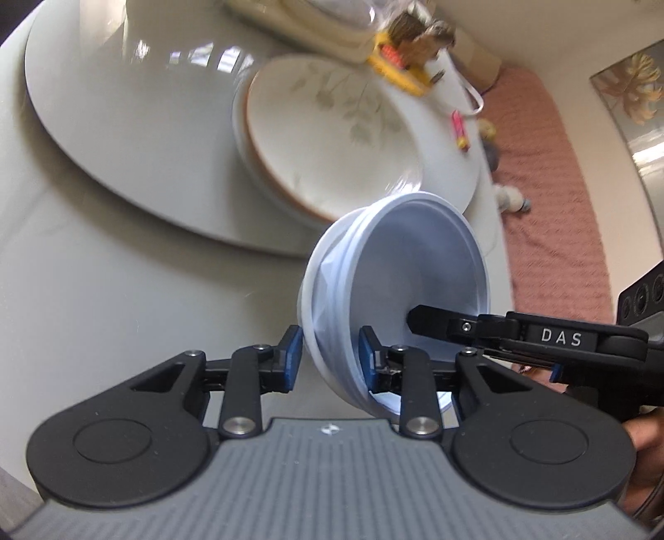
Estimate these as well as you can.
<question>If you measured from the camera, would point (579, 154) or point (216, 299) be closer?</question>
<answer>point (216, 299)</answer>
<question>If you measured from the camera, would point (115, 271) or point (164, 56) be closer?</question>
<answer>point (115, 271)</answer>
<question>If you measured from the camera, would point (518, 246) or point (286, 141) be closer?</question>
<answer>point (286, 141)</answer>
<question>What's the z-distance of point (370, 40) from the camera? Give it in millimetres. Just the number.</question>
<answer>360</answer>
